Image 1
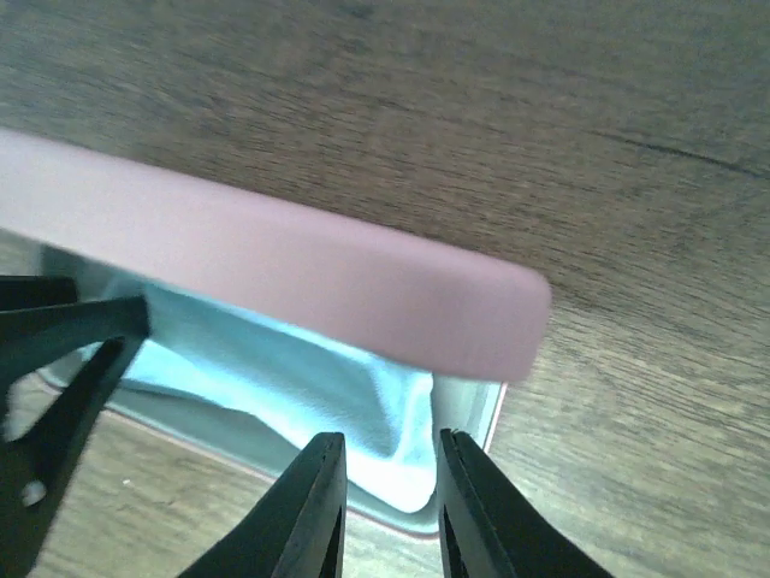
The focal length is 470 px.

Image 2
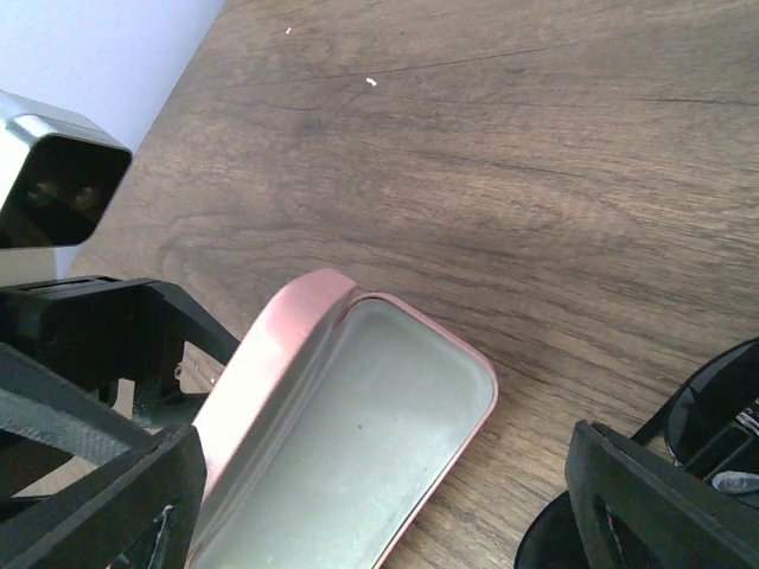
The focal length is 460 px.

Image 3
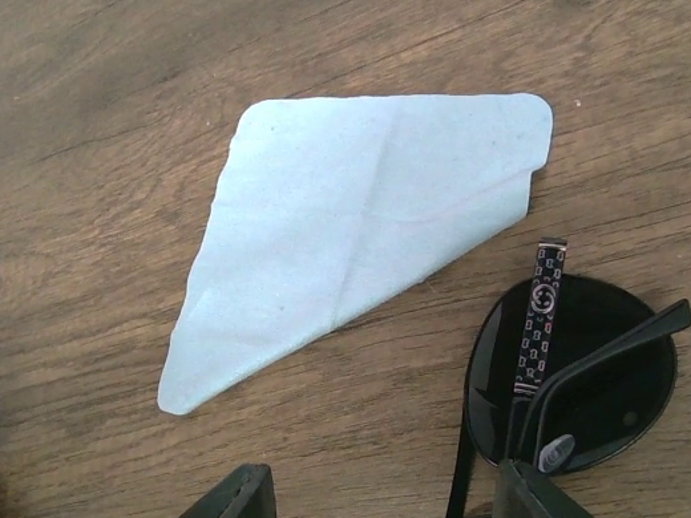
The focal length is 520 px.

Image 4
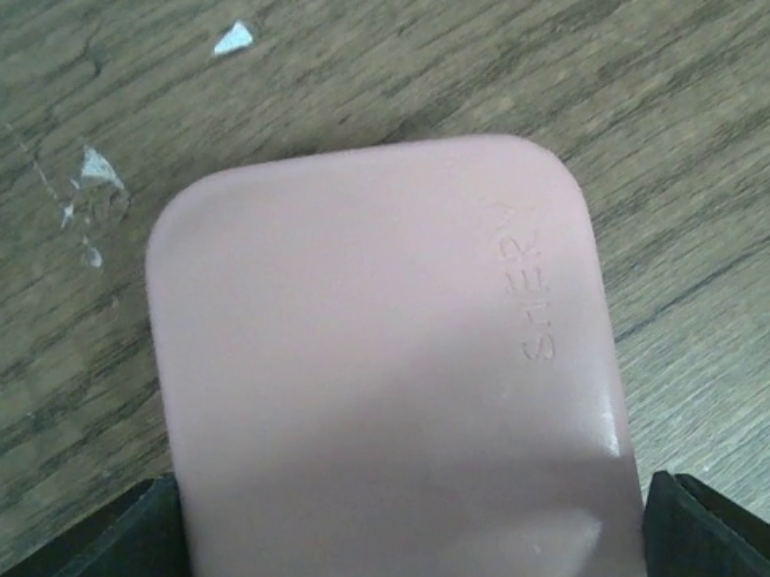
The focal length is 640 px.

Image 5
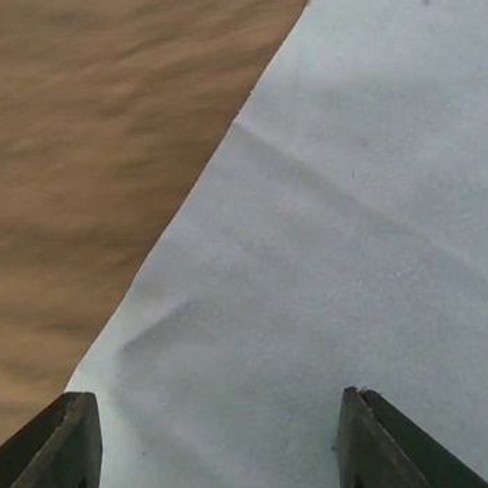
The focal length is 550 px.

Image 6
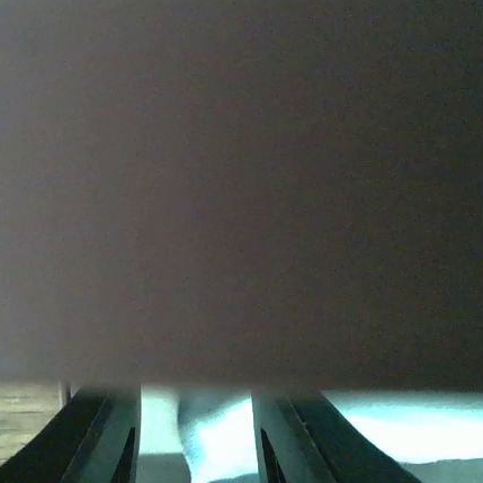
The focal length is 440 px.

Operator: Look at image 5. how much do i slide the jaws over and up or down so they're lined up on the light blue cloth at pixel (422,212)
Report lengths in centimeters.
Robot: right by 4 centimetres; up by 3 centimetres
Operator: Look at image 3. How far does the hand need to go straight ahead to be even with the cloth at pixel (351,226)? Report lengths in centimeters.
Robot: 12 centimetres
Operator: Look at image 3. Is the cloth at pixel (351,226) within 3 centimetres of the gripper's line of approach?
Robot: yes
